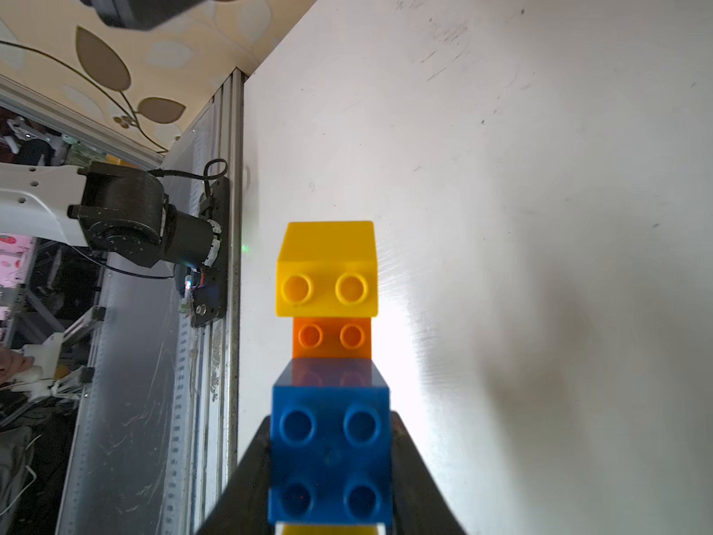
> is the yellow brick located at (x=328, y=274) over 52 millimeters wide
nope
> Tell me the distance from the viewpoint to the yellow brick located at (x=328, y=274). Use a full sentence.
The distance between the lens and the yellow brick located at (x=328, y=274) is 95 millimeters.
> Work out whether the blue brick located at (x=330, y=430) or the orange brick located at (x=332, y=338) is the more distant one. Use a full sentence.
Between the blue brick located at (x=330, y=430) and the orange brick located at (x=332, y=338), the greater distance from the camera belongs to the orange brick.
